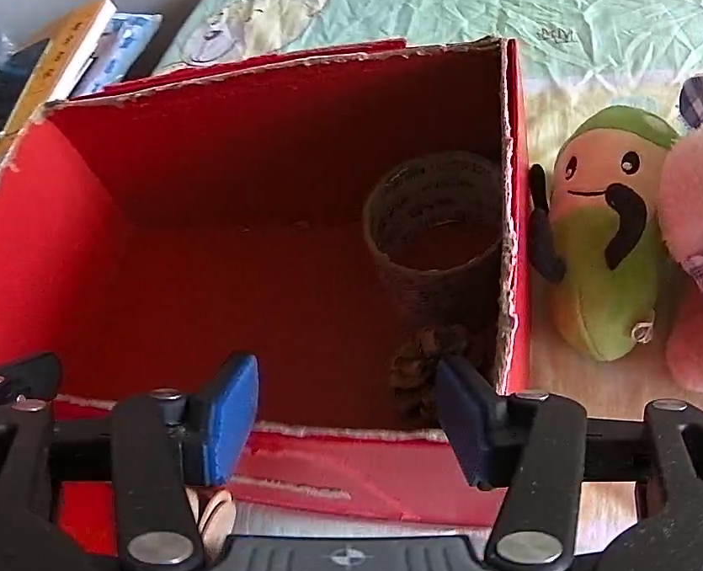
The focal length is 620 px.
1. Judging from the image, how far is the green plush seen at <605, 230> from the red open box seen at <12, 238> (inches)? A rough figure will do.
roughly 13in
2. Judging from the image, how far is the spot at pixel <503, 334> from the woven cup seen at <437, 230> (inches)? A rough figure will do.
roughly 8in
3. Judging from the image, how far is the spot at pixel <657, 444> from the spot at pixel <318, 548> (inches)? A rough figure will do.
roughly 2in
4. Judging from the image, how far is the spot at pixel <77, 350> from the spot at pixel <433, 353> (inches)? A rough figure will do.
roughly 10in
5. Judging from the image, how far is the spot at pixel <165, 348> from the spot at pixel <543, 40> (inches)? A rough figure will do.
roughly 14in
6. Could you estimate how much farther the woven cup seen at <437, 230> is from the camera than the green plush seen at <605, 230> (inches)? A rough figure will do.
That's about 4in.
